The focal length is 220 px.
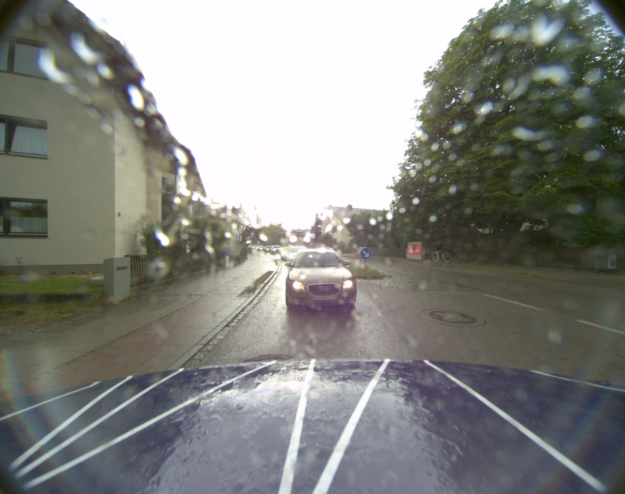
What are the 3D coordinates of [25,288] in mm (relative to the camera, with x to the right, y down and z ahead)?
(-8097, 1086, 6164)

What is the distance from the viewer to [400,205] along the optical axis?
1522 centimetres

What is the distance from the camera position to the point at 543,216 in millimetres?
10088

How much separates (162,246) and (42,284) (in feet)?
15.1

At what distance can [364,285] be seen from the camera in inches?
344

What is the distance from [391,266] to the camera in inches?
624

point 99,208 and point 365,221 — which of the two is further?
point 365,221

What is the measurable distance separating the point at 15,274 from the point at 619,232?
22.7 metres

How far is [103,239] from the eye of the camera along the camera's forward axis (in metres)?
8.76

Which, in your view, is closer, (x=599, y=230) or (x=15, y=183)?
(x=15, y=183)

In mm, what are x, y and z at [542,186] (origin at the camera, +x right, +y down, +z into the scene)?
(10082, -2764, 9686)

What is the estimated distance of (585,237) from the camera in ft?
30.6

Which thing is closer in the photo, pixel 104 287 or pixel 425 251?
pixel 104 287

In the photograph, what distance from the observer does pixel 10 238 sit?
7.88m

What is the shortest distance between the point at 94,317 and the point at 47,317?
2.83 ft

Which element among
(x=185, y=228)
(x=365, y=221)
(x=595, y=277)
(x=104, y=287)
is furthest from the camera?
(x=365, y=221)

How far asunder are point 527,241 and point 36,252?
858 inches

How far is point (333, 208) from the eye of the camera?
4858 centimetres

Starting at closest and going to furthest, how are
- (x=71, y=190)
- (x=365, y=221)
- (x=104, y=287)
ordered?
(x=104, y=287) < (x=71, y=190) < (x=365, y=221)

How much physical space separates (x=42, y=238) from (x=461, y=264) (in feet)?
71.8

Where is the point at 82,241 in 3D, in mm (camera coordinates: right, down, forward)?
(-8983, -294, 8520)

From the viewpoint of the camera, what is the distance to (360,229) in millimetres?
27925

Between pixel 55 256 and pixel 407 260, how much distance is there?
21.7m
